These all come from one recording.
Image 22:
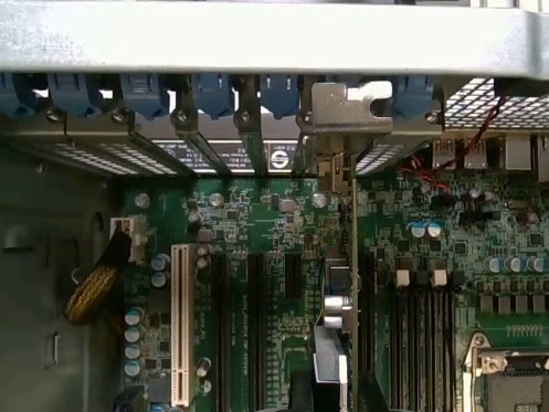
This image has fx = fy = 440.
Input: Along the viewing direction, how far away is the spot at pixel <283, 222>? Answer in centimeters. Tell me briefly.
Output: Approximately 25.0 cm.
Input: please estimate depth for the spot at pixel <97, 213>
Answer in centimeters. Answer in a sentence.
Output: It's about 23.5 cm away.
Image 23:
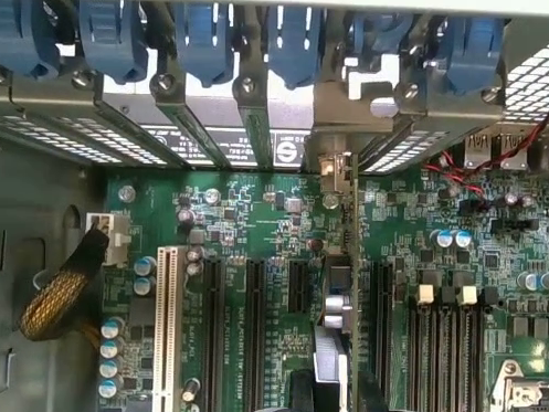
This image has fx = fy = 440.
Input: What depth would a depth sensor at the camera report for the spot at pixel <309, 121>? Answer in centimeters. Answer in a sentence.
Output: I'd estimate 12.3 cm.
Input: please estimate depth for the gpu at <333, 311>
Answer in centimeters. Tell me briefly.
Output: 13.8 cm or so.
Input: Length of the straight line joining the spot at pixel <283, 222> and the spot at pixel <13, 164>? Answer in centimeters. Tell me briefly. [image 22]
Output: ~13.6 cm
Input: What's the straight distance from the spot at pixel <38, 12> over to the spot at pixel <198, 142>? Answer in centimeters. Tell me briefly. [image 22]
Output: Straight line: 6.7 cm.
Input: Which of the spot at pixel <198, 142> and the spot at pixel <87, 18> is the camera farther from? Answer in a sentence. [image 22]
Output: The farther one is the spot at pixel <198, 142>.
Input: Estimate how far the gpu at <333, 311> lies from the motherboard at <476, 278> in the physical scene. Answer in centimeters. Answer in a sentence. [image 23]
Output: The distance is about 11.2 cm.
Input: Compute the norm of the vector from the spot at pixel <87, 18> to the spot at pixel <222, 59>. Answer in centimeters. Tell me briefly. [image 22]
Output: Just about 3.1 cm.
